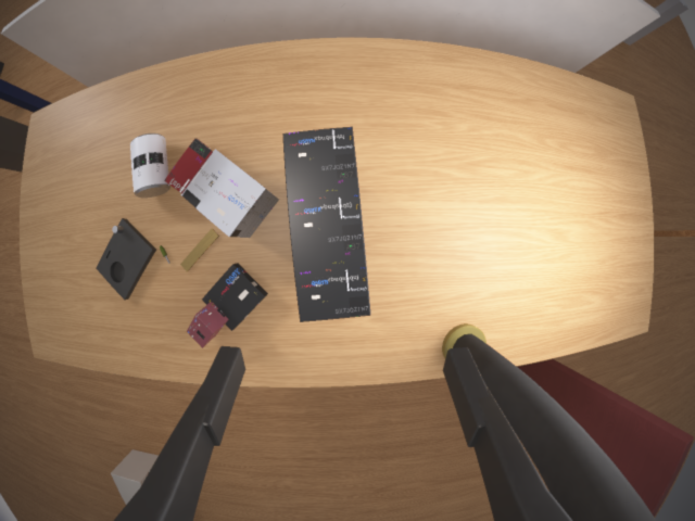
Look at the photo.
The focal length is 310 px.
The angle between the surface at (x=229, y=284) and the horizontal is 0 degrees.
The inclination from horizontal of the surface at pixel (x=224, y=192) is 0 degrees.
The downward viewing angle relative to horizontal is 86 degrees.
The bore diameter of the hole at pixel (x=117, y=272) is 1.7 inches.
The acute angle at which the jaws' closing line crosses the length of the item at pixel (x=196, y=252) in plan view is 45 degrees.
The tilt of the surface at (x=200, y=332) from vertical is 56 degrees.
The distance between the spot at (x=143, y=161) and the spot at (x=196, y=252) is 7.9 inches.
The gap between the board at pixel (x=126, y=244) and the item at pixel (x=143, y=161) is 2.6 inches.
